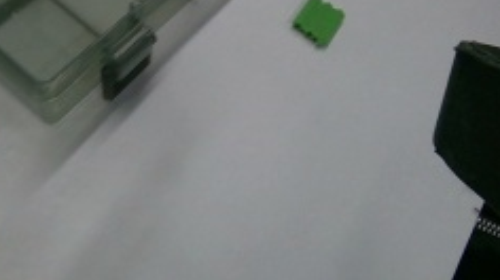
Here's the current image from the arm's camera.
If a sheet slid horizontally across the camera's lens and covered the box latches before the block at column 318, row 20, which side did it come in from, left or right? left
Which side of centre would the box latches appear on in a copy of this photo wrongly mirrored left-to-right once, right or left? right
